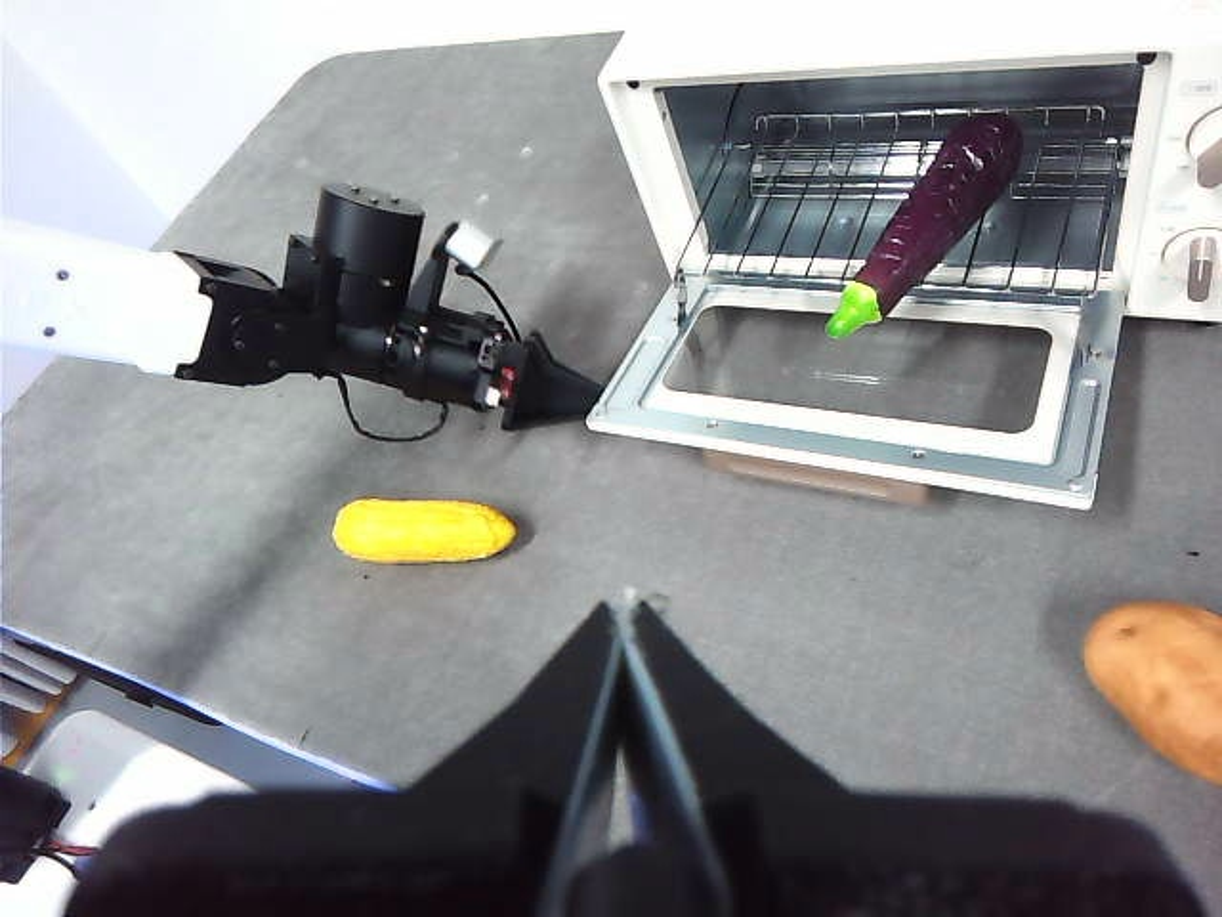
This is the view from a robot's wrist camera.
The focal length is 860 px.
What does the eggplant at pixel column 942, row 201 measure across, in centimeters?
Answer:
3.7 centimeters
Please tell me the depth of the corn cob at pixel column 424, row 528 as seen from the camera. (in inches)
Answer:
22.2 inches
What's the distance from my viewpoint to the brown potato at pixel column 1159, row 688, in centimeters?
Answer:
37.1 centimeters
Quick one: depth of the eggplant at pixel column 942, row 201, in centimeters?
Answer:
48.0 centimeters
